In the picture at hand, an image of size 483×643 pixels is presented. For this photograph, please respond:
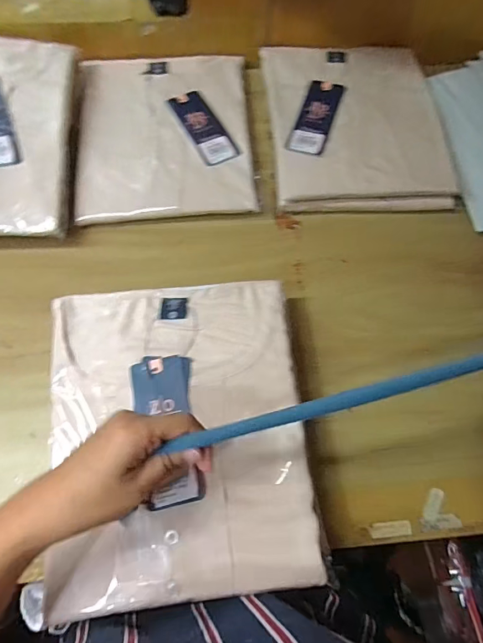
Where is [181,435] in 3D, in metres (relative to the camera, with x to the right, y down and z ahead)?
(-0.037, 0.070, 0.266)

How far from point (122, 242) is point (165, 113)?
0.604 ft

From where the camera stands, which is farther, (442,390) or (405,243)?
(405,243)

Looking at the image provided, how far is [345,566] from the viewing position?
3.696ft

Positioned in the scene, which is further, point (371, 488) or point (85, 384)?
point (371, 488)

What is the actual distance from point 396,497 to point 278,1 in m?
0.602

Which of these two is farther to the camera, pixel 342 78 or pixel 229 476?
pixel 342 78

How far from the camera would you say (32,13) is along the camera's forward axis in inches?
21.05

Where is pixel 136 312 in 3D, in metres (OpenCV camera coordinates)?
(-0.097, -0.008, 0.399)

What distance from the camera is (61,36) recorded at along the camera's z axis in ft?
1.822

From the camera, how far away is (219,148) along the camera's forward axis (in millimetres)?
517

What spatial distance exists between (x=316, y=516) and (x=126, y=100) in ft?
1.722

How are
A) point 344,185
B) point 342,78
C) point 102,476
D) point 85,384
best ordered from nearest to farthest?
1. point 102,476
2. point 85,384
3. point 344,185
4. point 342,78

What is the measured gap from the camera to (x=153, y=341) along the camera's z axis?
381 mm

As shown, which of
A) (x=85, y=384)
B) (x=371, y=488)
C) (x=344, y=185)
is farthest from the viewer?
(x=344, y=185)

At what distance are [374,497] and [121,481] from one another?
0.858 feet

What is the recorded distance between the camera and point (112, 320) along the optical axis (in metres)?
0.396

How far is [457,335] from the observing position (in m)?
0.439

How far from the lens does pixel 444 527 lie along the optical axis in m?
0.396

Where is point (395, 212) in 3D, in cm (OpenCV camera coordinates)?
(17.7, -12.5, 49.4)

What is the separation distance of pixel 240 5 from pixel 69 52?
222 millimetres

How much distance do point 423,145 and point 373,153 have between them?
6.2 cm

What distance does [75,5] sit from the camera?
0.537 metres
